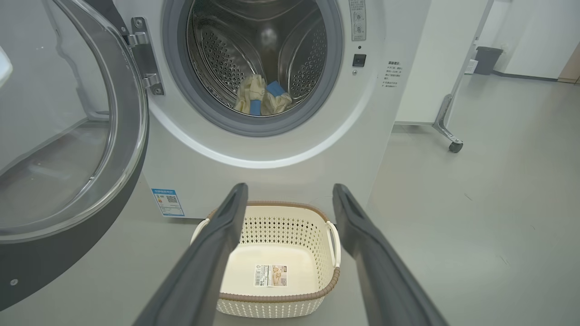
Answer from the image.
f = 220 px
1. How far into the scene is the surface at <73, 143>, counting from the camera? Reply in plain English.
It's 27.8 centimetres away.
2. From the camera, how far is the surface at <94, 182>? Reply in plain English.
Roughly 28.6 centimetres.
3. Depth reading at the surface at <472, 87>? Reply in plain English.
Looks like 214.9 centimetres.
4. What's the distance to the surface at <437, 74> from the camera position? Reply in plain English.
Somewhere near 103.2 centimetres.
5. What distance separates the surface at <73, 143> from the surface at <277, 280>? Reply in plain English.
Best guess: 46.6 centimetres.
